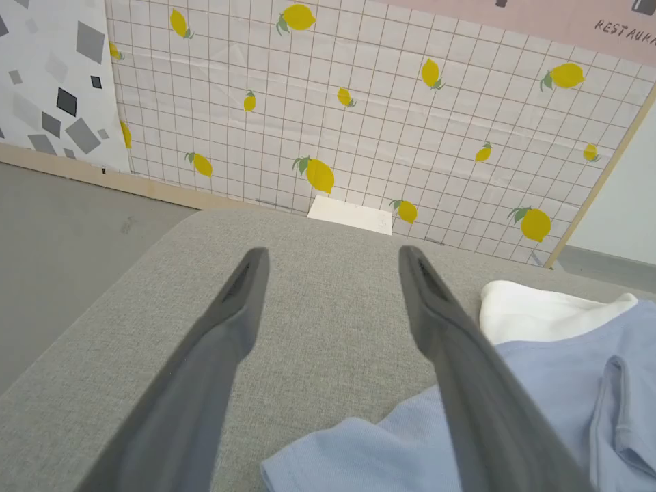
The shirt located at (600,409) is how far from the camera? Round it. Say it as you would aloud. Twenty-four centimetres
The point at (285,100) is how far from the camera? Round it. Say it as you would aloud. Seventy-seven centimetres
The point at (439,120) is how far from the camera? Round it. Say it as you would aloud. Seventy-five centimetres
The point at (635,385) is how far from the camera? Round it. Say it as you would aloud. Twenty-six centimetres
